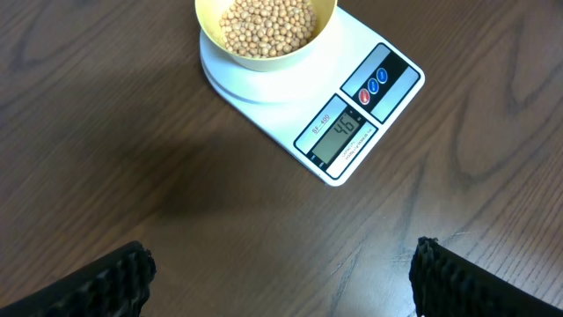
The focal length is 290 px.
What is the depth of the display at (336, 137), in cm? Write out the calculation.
Actual span ≈ 5.0 cm
Endpoints: (320, 158), (352, 118)
Apparent span = √((352 - 320)² + (158 - 118)²) = 51 px
Distance = focal length × actual span / apparent span = 290 × 5.0 / 51 = 28.4 cm
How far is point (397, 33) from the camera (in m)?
0.314
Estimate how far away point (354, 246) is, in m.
0.272
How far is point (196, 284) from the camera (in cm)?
27.2
